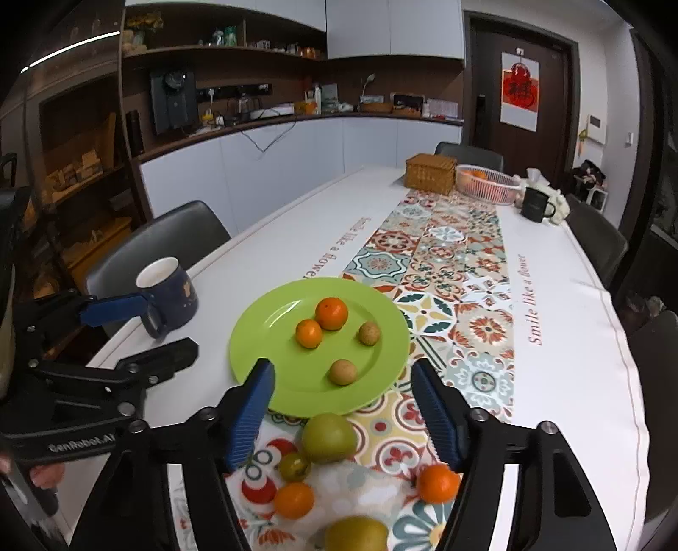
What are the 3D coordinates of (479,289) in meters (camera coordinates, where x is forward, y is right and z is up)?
(0.392, 0.225, 0.004)

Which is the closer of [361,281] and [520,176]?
[361,281]

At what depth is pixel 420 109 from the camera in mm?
1557

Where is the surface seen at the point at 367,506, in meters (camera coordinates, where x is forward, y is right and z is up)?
(0.169, 0.021, -0.186)

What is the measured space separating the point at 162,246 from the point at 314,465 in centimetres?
50.9

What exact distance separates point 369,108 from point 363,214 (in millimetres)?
1571

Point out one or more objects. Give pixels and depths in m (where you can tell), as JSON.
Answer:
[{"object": "green plate", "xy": [263, 343], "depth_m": 0.313}, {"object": "dark blue mug", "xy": [170, 288], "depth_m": 0.306}, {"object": "green apple-like fruit", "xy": [328, 437], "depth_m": 0.186}, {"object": "small green fruit", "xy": [294, 466], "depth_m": 0.181}, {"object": "yellow-green fruit", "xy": [356, 534]}]

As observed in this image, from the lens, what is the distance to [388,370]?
0.872ft

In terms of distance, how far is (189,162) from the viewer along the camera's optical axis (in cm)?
80.0

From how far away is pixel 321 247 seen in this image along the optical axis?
0.507m

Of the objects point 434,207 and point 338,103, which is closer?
point 434,207

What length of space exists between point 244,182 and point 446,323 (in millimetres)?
1122

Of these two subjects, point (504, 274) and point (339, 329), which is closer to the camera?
point (339, 329)

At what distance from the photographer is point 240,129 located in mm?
952

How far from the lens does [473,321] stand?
337mm

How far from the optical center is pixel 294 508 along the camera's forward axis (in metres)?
0.151

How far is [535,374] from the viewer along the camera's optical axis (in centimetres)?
25.8

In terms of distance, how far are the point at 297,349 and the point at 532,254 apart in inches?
21.46
